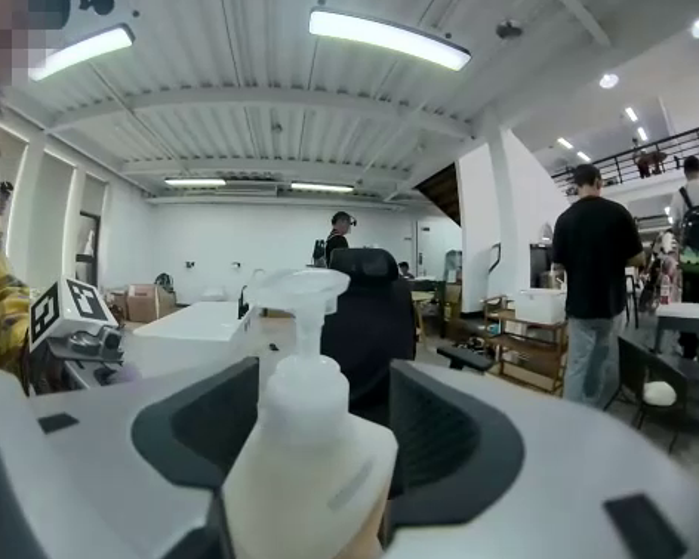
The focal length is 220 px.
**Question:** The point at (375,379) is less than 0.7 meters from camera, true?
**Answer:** no

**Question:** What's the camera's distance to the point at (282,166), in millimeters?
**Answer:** That's 3474 millimeters.

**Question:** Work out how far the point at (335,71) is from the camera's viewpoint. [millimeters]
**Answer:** 1619 millimeters or so.

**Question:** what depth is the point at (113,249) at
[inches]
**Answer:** Depth: 117.5 inches.

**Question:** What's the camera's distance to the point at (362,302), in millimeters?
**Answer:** 1042 millimeters.

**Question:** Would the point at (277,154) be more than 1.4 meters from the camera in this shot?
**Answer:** yes

